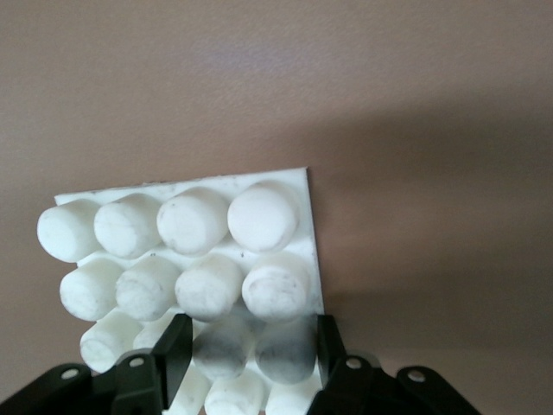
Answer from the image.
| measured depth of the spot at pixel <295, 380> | 14.3 centimetres |
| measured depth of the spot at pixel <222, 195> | 14.3 centimetres |
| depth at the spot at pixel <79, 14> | 14.5 centimetres |
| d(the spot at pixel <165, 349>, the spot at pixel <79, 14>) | 14.6 centimetres |
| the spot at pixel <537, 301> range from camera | 13.4 centimetres |
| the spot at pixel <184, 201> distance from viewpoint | 12.9 centimetres |
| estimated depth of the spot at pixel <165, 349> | 12.3 centimetres |
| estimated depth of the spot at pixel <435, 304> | 14.5 centimetres |
